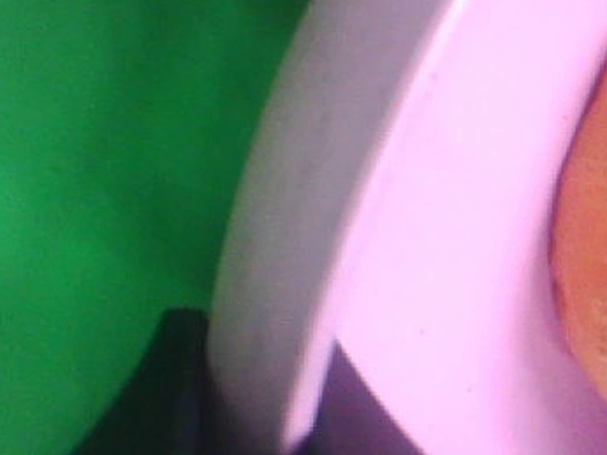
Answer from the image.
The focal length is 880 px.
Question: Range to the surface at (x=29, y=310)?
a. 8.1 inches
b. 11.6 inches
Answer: a

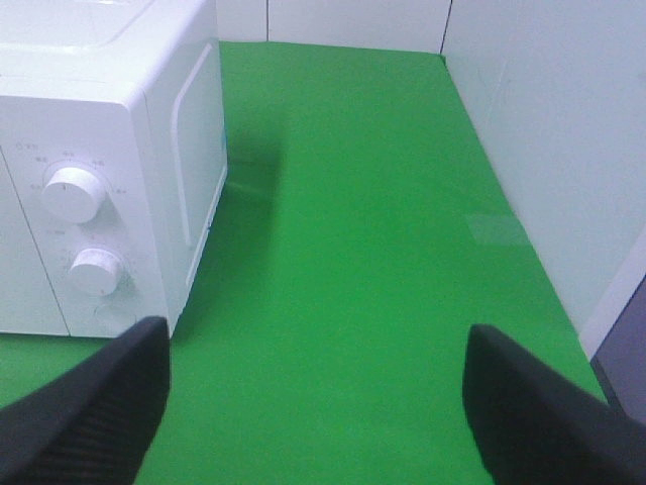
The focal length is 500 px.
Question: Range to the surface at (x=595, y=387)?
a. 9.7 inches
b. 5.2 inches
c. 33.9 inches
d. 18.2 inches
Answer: d

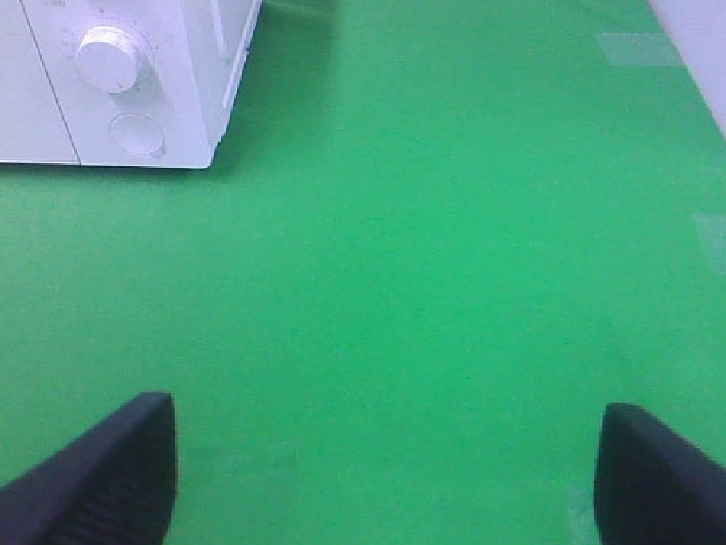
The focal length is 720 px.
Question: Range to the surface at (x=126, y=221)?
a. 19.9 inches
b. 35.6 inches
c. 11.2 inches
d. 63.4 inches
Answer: a

